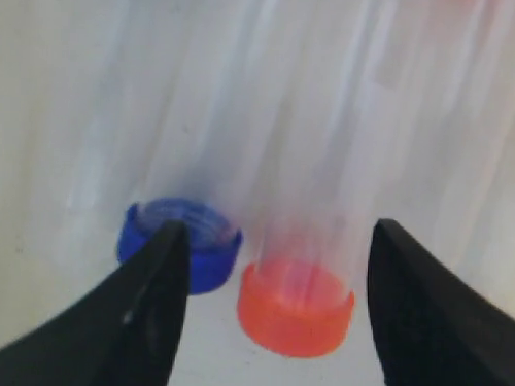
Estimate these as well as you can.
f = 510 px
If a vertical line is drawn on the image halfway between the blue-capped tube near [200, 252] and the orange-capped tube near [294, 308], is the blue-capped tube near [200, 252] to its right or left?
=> left
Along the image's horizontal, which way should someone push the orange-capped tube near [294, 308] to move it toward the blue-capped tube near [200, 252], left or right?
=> left
